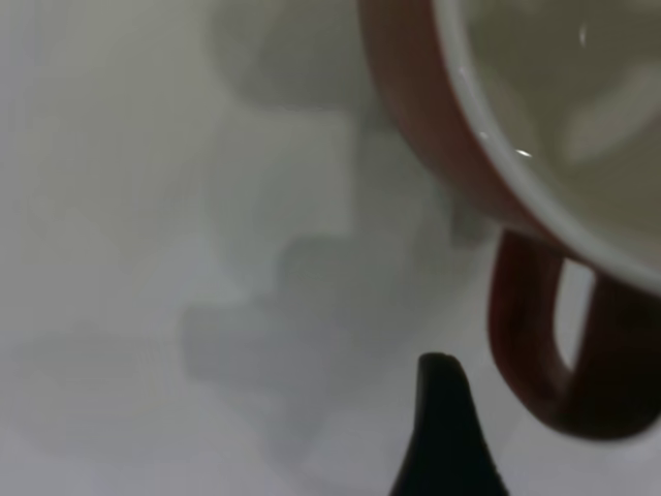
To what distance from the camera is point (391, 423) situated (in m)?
0.19

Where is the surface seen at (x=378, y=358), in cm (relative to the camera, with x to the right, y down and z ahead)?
(1.2, 3.0, 18.8)

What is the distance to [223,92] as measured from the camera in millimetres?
167

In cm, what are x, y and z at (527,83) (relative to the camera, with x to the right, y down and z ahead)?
(5.0, -4.6, 16.9)

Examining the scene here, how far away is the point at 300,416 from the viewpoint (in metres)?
0.19

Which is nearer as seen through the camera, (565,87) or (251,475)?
(565,87)

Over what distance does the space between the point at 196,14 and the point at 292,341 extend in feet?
0.30

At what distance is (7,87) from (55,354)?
0.255 ft

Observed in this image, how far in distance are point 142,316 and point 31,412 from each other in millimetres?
49

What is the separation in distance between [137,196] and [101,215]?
0.039 feet

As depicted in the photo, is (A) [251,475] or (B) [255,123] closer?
(B) [255,123]

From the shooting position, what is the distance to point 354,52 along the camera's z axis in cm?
16.5

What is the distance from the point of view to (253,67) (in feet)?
0.54

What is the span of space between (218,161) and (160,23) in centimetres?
3.7

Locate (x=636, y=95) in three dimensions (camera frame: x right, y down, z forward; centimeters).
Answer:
(7.9, -4.2, 16.9)

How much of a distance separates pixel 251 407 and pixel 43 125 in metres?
0.10

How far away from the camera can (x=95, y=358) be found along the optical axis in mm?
191

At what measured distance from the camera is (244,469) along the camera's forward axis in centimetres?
20.0

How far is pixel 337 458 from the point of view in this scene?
19.8 centimetres

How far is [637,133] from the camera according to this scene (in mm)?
172
